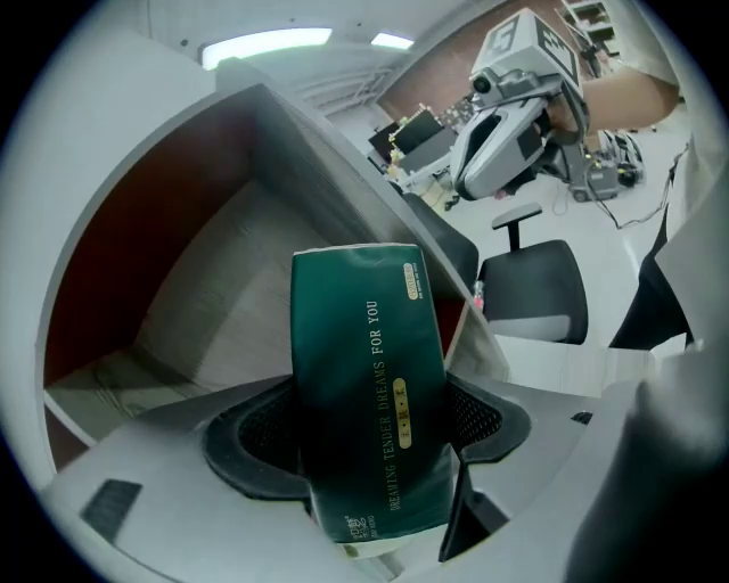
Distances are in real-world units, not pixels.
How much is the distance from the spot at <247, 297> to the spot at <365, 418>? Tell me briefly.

Roughly 17.0 centimeters in a straight line.

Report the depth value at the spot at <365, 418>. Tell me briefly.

Roughly 8.1 centimeters.

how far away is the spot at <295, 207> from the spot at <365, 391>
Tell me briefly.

approx 20.4 centimeters

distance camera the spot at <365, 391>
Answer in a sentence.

Its depth is about 8.6 centimeters.

